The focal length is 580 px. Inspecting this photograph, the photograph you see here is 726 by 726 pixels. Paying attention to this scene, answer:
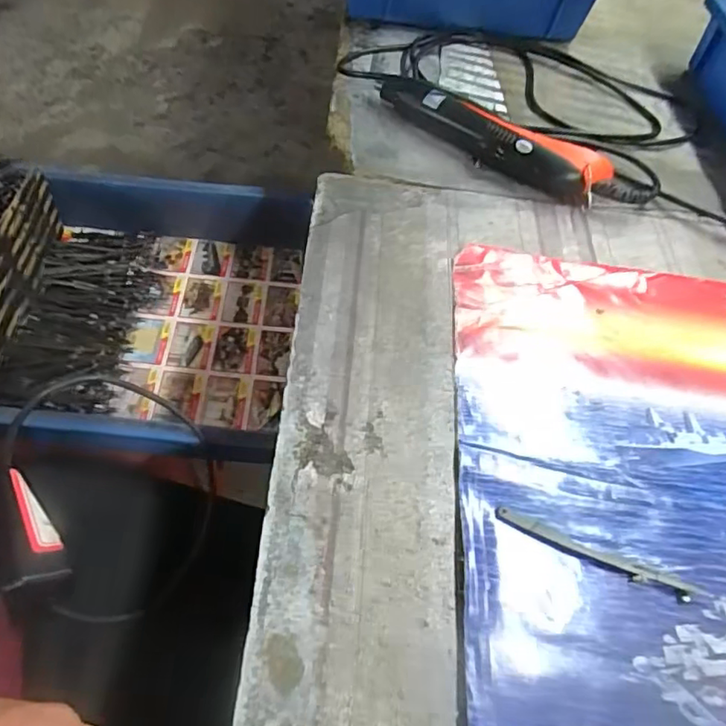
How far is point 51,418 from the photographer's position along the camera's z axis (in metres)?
0.42

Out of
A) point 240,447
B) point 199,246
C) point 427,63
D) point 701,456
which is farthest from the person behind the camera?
point 199,246

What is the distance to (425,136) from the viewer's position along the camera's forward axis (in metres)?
0.50

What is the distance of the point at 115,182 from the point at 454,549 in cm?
50.0

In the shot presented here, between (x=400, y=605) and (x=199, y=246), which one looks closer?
(x=400, y=605)

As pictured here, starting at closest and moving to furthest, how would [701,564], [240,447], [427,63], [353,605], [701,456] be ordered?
[353,605]
[701,564]
[701,456]
[240,447]
[427,63]

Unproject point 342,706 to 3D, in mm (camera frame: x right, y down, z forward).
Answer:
(-11, 148, 272)

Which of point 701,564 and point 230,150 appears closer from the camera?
point 701,564

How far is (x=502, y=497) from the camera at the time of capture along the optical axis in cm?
33.3

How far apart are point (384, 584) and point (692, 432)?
213mm

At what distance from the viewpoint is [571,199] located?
480 mm

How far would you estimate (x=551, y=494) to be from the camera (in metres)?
0.34

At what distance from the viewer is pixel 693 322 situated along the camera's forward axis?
42.9 centimetres

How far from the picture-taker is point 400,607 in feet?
0.98

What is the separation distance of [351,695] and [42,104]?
1737 millimetres

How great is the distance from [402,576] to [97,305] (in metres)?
0.41

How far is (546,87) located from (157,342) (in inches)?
18.32

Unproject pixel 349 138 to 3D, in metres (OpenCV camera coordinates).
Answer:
(-0.013, -0.197, 0.490)

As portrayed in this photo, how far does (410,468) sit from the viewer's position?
0.34m

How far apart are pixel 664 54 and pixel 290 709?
71.2cm

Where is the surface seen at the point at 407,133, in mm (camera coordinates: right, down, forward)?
(38, -206, 507)

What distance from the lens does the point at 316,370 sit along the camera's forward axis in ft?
1.18

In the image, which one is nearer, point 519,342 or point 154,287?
point 519,342
